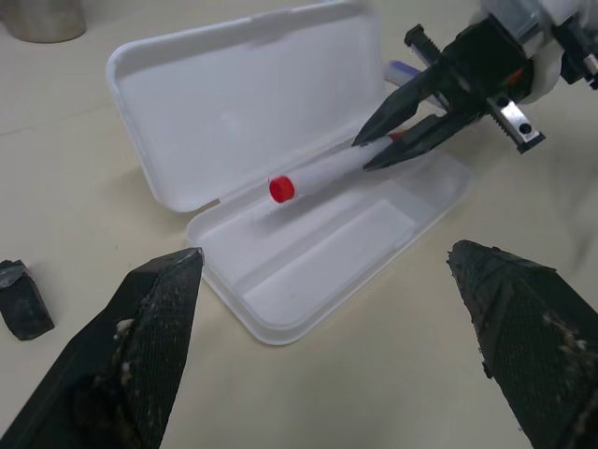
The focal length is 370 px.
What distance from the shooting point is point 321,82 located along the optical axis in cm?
25.6

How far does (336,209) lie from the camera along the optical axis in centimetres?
24.6

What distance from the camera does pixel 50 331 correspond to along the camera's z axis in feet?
0.580

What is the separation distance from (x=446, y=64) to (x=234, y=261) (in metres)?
0.170

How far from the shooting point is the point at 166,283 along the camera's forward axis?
0.248 ft

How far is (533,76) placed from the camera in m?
0.225

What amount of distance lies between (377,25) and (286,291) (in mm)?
210

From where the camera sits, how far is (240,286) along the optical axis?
0.655 ft

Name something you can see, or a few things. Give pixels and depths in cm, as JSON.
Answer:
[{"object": "open white case", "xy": [308, 252], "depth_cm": 22.2}]

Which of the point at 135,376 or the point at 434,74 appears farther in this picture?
the point at 434,74

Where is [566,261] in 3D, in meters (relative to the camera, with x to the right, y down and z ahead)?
(0.177, 0.022, 0.245)

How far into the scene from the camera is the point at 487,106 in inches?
8.35

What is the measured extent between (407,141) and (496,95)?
2.16 inches

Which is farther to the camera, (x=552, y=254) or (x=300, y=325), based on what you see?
(x=552, y=254)

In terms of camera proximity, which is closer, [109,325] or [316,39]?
[109,325]

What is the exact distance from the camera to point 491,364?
83 millimetres

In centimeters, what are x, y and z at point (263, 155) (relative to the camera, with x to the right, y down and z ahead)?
(-2.4, -4.6, 23.8)

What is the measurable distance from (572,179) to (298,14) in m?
0.257
